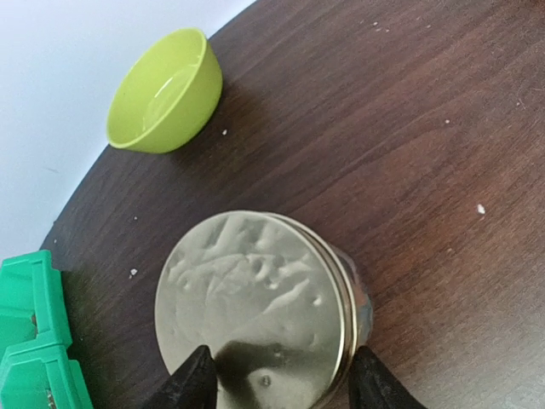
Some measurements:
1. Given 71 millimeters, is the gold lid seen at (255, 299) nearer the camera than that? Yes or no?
No.
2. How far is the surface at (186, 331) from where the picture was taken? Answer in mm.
103 millimeters.
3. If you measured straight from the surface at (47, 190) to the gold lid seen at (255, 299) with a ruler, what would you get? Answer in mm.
394 millimeters.
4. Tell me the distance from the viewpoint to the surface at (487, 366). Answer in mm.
101 millimeters.
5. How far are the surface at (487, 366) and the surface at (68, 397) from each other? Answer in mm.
325 millimeters.
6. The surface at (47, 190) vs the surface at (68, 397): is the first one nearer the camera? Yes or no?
No.
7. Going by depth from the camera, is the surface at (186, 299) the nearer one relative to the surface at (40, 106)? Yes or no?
Yes.
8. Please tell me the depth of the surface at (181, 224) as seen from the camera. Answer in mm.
206 millimeters.
